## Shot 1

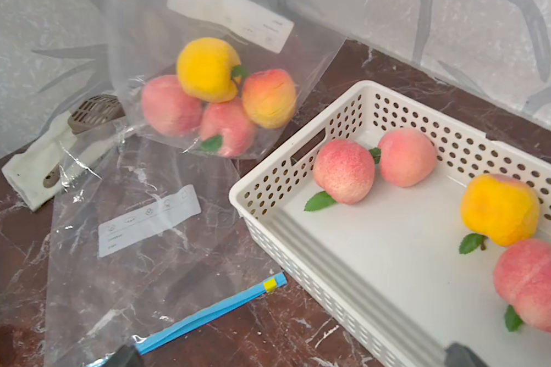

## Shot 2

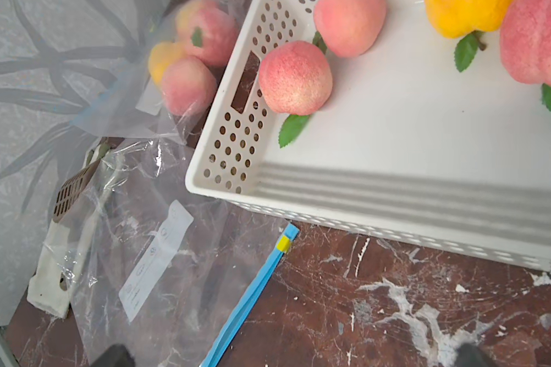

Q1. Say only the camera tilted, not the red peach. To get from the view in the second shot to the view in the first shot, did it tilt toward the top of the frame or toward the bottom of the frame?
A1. toward the top of the frame

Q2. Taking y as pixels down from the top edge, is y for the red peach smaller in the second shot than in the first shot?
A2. yes

